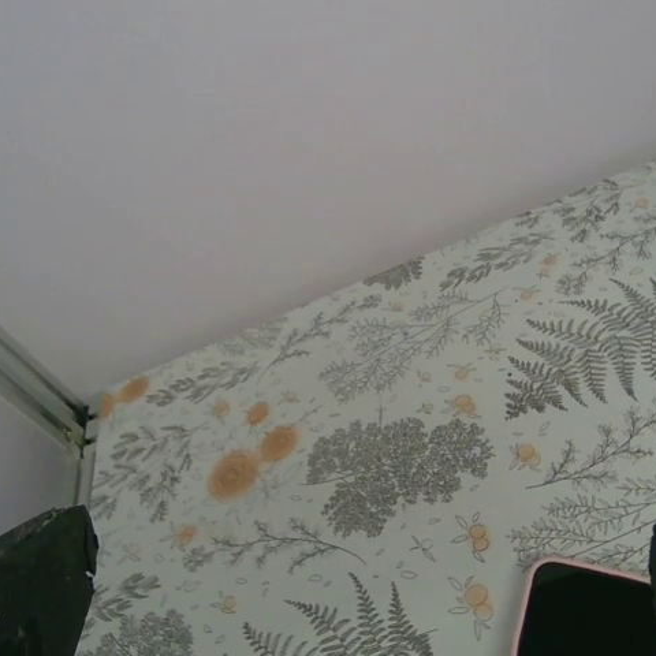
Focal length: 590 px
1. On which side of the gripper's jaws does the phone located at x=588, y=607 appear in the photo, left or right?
right
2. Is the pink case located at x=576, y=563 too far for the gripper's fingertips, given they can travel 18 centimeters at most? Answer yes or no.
Yes
